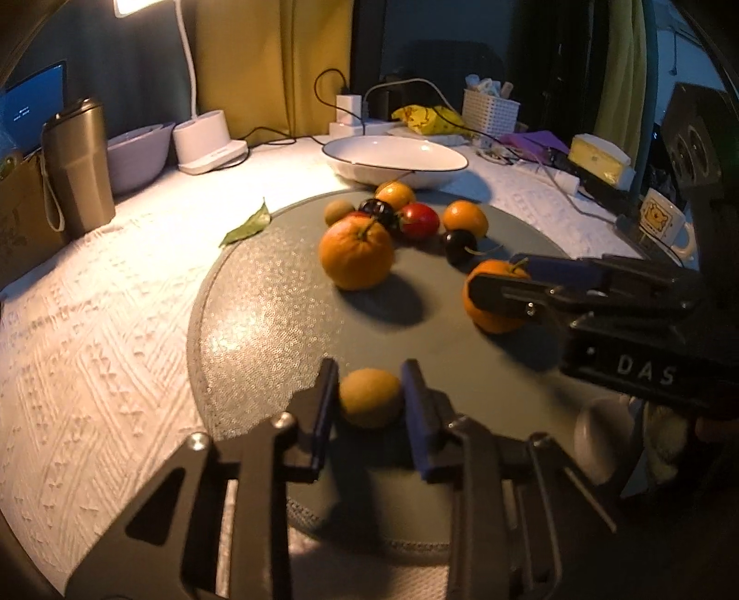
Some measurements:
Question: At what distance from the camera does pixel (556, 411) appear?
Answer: Looks like 117 millimetres.

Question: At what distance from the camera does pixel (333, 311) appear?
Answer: Looks like 160 millimetres.

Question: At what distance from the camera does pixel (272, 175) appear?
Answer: Looks like 311 millimetres.

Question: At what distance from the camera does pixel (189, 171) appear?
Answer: Looks like 323 millimetres.

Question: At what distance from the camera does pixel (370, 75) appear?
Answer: Looks like 458 millimetres.

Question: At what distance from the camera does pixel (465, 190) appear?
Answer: Looks like 307 millimetres.

